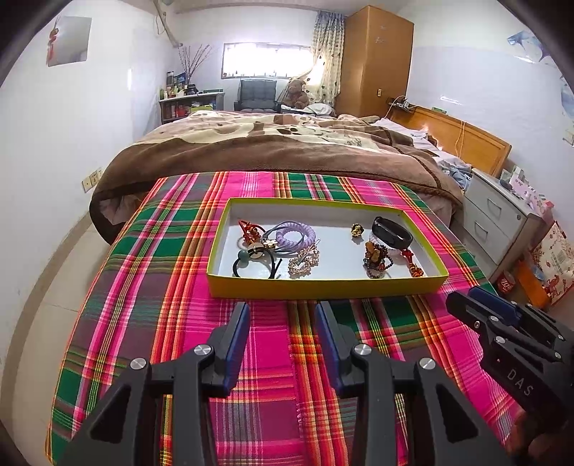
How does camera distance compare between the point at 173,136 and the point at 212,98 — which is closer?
the point at 173,136

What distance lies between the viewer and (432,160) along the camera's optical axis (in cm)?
102.1

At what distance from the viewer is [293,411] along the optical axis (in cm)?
13.7

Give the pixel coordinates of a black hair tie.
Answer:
[251,264]

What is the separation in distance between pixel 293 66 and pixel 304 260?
9.932 feet

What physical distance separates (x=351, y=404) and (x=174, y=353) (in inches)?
6.13

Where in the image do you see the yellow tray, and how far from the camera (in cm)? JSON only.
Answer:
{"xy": [323, 285], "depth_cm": 20.2}

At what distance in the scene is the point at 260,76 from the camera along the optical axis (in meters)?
2.193

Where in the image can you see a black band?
[391,231]

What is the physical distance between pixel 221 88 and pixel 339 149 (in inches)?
92.00

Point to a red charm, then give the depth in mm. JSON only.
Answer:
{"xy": [412, 267], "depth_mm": 257}

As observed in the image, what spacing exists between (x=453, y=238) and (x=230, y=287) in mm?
413

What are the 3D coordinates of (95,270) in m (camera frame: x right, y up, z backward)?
(-0.972, -0.102, -0.818)

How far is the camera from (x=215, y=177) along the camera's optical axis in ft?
1.407

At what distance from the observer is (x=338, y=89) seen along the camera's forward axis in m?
2.201

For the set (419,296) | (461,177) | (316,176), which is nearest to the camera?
(419,296)

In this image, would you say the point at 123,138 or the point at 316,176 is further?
the point at 123,138

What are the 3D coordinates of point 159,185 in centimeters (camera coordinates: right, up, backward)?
(-26.5, 13.9, -40.0)

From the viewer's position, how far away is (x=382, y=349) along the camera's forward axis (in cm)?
18.1

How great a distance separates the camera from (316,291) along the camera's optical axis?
0.210m

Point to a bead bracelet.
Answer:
(377, 260)

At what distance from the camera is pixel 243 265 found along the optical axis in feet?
0.814

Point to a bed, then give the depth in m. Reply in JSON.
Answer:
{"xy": [287, 143], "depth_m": 0.847}
